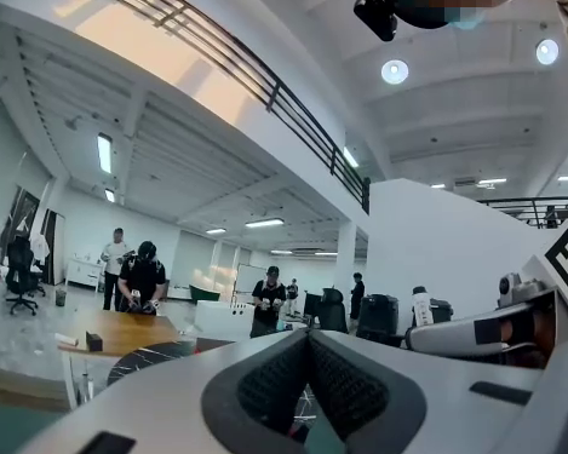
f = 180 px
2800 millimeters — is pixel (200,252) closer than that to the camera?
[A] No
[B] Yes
A
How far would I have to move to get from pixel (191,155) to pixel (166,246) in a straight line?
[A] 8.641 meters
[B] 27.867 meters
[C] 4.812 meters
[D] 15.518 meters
C
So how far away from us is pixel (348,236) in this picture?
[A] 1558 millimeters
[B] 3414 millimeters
B
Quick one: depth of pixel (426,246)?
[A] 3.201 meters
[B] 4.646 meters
A
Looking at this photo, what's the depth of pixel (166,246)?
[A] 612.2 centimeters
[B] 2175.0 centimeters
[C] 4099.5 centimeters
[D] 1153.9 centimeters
A
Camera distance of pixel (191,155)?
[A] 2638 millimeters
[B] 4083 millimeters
A
